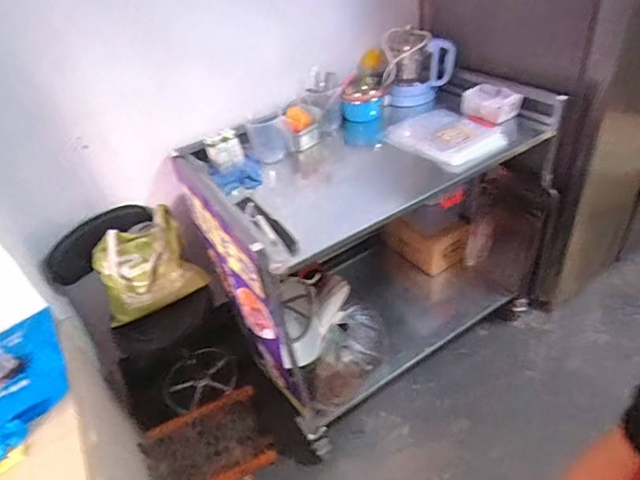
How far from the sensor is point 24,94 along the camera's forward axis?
4.323 feet

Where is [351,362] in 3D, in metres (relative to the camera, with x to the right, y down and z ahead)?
(0.099, 0.391, 1.396)

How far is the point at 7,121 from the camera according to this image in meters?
1.345

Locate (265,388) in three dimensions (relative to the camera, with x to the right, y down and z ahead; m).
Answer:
(-0.216, 0.595, 1.755)

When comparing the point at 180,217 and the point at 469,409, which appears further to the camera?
the point at 469,409

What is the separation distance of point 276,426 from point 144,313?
0.591 m

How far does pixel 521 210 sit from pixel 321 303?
0.907 meters

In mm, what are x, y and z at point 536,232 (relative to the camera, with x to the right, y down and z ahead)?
(914, -32, 1856)

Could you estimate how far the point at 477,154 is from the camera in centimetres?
124.2

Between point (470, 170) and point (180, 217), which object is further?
point (180, 217)

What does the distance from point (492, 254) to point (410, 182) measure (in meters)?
0.719

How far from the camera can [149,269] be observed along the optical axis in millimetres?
1309

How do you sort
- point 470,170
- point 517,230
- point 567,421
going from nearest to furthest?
point 470,170
point 567,421
point 517,230

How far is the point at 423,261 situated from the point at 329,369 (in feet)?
2.388

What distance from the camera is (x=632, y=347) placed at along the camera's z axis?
170.2 centimetres

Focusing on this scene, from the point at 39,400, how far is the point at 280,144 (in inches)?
35.21

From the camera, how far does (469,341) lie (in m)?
1.759

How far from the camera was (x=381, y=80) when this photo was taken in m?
1.493

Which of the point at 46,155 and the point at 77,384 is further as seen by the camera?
the point at 46,155

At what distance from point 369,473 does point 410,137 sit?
1.091 meters

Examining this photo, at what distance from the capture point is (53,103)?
1.359 meters

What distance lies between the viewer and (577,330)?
1.759 metres

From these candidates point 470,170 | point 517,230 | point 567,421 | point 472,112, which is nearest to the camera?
point 470,170
